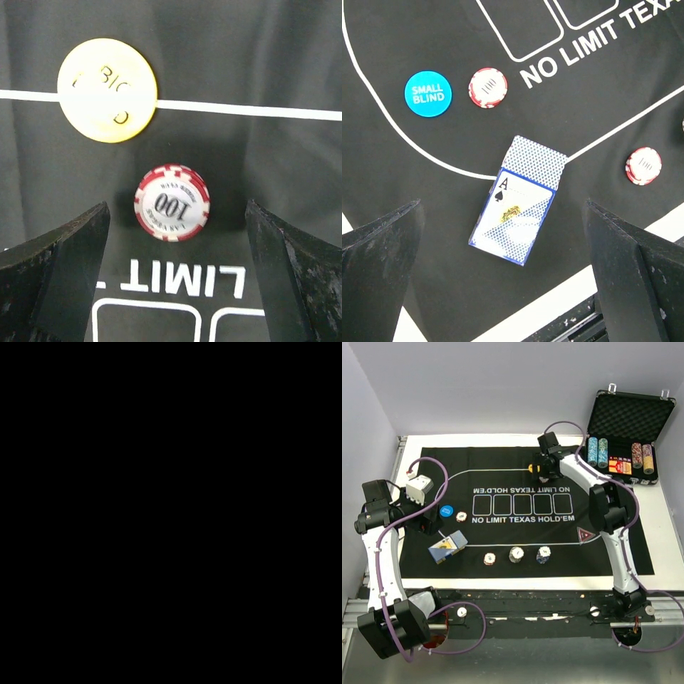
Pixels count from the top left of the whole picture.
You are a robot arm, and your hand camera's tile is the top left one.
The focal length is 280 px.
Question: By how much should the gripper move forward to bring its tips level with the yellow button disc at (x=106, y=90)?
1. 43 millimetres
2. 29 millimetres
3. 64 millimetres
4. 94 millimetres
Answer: 1.

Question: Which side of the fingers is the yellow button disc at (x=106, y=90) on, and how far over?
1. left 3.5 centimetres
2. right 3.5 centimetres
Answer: 1.

